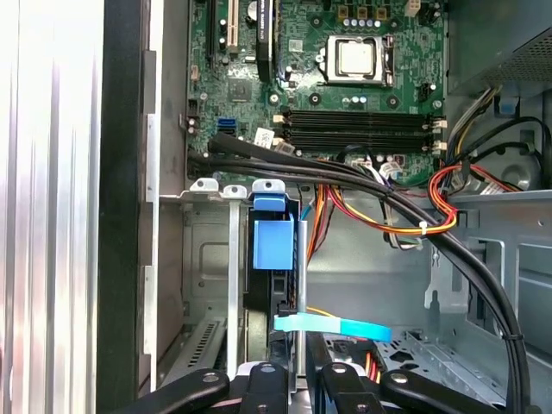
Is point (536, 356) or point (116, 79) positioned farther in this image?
point (536, 356)

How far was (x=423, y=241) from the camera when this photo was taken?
0.309 metres

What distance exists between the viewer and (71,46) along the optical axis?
0.335 m

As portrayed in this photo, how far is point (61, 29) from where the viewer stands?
0.335 m

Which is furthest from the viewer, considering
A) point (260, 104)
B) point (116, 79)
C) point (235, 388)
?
point (260, 104)

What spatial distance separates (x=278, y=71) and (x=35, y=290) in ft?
1.043

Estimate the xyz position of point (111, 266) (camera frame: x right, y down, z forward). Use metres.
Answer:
(-0.079, 0.027, 0.162)

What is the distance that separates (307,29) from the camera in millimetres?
325

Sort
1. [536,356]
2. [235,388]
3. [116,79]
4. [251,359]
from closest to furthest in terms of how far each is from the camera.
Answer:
1. [235,388]
2. [116,79]
3. [251,359]
4. [536,356]

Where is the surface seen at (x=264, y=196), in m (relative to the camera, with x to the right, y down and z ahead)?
(-0.006, -0.008, 0.183)

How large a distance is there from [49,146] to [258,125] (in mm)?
208

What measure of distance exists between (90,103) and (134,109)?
0.707ft

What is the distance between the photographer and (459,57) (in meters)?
0.320

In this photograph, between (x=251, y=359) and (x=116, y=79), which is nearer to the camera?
(x=116, y=79)

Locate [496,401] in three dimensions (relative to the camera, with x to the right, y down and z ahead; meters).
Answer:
(0.146, 0.127, 0.224)

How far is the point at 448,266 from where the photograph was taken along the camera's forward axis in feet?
0.934

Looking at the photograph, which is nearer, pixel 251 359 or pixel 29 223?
pixel 251 359

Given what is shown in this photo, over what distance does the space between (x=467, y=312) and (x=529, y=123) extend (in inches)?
7.88

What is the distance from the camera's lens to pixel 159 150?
17.0 cm

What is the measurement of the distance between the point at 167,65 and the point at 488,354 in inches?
13.06

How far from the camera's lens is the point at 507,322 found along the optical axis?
21.2 cm

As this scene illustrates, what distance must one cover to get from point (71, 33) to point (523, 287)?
0.479 meters

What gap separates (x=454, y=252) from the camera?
0.243 metres
